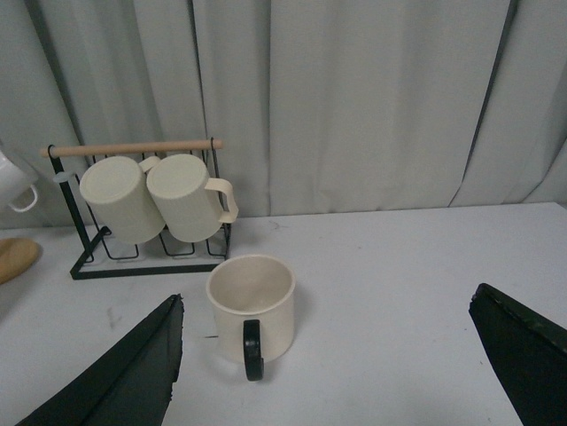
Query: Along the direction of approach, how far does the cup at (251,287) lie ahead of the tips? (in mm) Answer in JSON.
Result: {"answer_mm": 256}
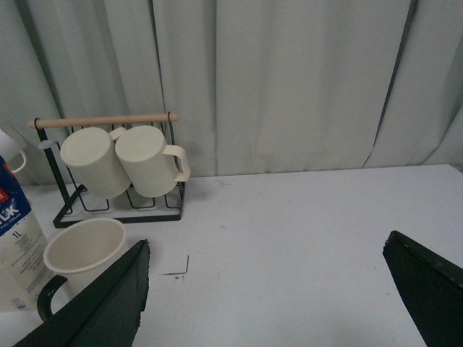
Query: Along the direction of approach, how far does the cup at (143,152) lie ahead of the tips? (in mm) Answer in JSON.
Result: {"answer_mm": 304}
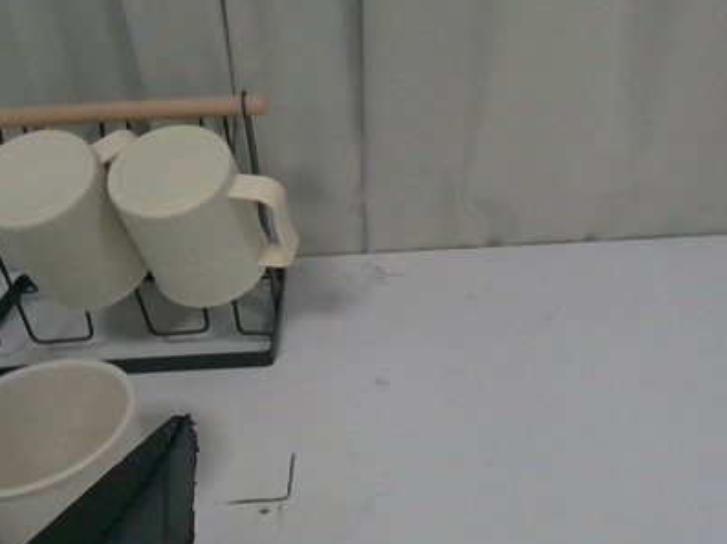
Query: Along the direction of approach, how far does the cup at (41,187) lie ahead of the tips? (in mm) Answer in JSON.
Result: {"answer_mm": 303}
